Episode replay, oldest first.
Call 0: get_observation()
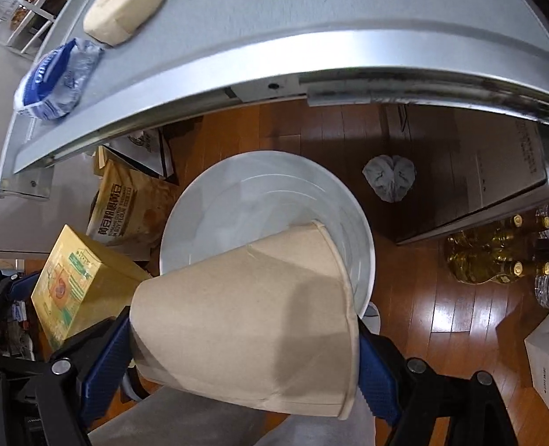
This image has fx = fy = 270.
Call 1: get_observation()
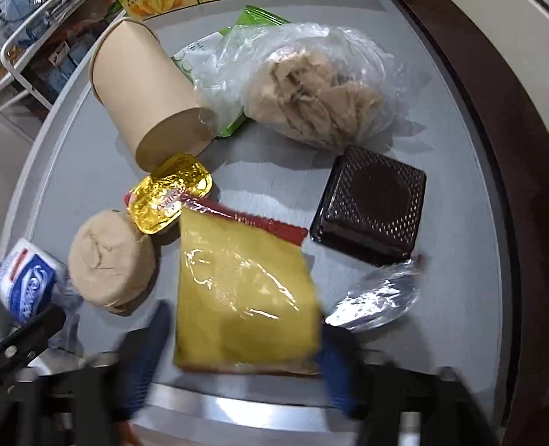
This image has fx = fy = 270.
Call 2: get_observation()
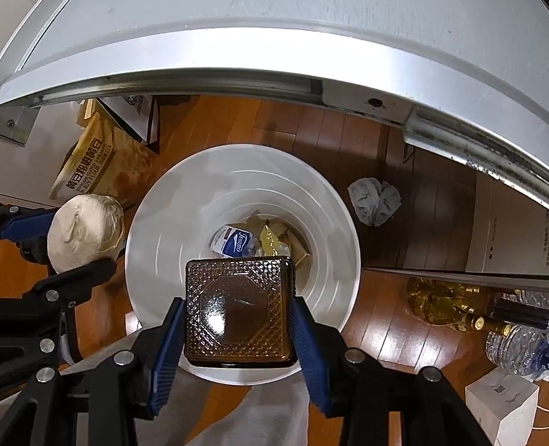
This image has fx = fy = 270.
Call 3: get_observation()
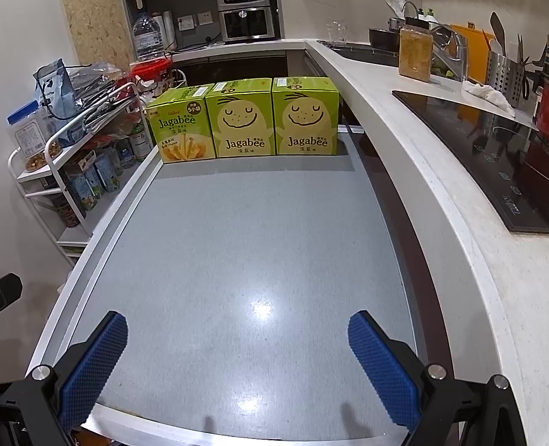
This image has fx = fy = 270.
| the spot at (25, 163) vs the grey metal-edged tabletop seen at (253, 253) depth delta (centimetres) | 19 |
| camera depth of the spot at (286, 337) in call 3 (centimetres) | 22 |
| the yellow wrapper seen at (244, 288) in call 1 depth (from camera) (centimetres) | 8 |
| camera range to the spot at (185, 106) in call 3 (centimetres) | 39 |
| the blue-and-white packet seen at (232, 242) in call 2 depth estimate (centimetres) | 46 |
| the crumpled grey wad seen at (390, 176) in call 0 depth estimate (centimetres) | 71 |
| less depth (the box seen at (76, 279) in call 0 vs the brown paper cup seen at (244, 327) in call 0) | brown paper cup |
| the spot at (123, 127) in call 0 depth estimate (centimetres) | 12 |
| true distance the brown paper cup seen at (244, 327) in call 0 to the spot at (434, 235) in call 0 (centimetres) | 37 |
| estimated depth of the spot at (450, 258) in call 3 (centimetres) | 14 |
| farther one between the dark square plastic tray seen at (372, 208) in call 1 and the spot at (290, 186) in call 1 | spot at (290, 186) in call 1 |
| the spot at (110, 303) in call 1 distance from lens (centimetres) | 12 |
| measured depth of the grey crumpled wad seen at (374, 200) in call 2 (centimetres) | 72 |
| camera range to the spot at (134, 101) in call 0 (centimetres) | 9 |
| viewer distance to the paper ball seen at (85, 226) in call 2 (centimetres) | 13 |
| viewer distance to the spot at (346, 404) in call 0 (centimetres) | 8 |
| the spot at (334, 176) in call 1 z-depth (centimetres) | 13 |
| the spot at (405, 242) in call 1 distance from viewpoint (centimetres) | 11 |
